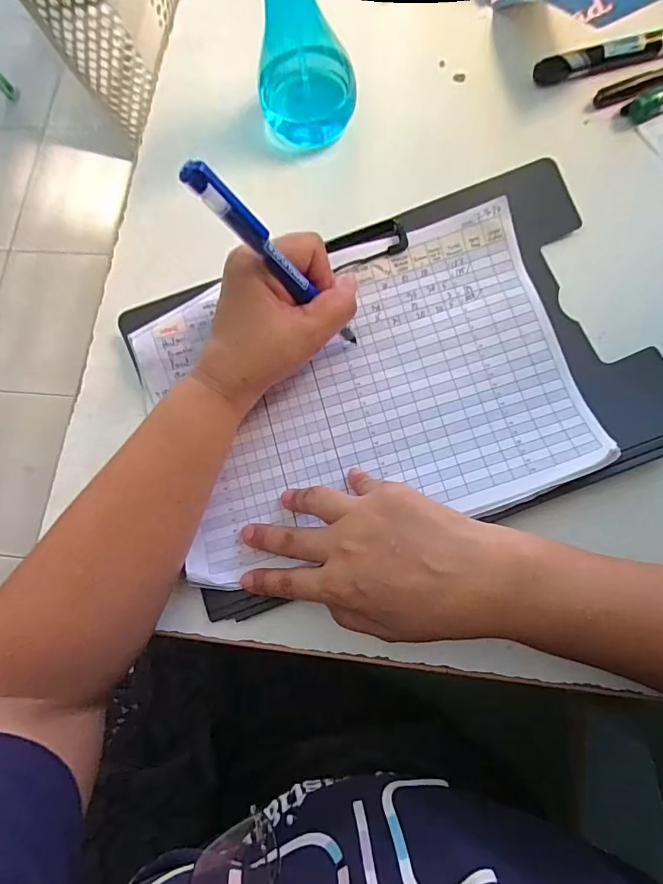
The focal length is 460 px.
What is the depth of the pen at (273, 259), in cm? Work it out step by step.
Edge pixels: (185, 163), (355, 344)
True span across the line of sight ≈ 14.6 cm
Span in the image = √((355 − 185)² + (344 − 163)²) = 248 px
Depth = focal length × true span ÷ span in the image = 460 × 14.6 ÷ 248 = 27.1 cm
